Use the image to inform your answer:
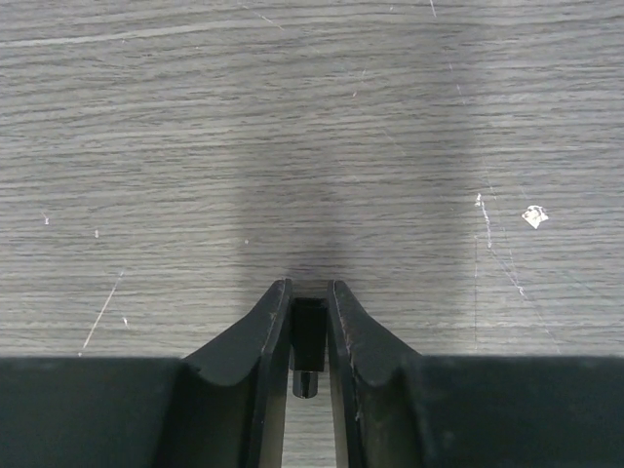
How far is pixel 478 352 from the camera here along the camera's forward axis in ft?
0.486

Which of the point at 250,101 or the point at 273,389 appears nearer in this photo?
the point at 273,389

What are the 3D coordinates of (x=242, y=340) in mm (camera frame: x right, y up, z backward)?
(-15, -23, -89)

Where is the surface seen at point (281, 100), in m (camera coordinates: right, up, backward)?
(-0.011, 0.047, -0.149)

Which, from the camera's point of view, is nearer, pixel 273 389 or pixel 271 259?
pixel 273 389

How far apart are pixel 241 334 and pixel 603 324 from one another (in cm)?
12.7

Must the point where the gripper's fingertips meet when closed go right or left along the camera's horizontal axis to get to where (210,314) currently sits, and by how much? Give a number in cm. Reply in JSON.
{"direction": "left", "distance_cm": 3.6}

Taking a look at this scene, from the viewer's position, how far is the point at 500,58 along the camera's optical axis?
0.141m

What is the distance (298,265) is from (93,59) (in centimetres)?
10.6

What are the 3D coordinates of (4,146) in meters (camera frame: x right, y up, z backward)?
(-0.117, 0.033, -0.160)

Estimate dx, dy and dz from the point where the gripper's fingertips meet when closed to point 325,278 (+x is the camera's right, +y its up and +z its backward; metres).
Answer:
(0.006, 0.004, -0.003)

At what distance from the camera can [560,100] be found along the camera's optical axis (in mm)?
140

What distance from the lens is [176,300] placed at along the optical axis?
15.8 cm

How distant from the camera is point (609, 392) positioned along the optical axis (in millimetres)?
32

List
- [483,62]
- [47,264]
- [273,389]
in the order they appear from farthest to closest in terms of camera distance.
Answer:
[47,264], [483,62], [273,389]

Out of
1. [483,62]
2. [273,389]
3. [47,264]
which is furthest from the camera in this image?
[47,264]

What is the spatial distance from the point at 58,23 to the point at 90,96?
0.094 feet

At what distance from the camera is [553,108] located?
140mm

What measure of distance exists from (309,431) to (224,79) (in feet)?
0.433

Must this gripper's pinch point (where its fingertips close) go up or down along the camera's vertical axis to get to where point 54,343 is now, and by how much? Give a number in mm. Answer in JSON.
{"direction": "down", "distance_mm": 23}

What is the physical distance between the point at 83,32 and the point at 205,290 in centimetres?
10.4

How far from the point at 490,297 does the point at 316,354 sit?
64 mm

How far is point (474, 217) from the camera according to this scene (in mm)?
145

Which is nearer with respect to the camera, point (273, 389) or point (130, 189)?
point (273, 389)

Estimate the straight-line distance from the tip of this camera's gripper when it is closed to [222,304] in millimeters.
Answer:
33

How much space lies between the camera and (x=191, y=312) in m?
0.157

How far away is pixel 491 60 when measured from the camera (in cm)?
14.1
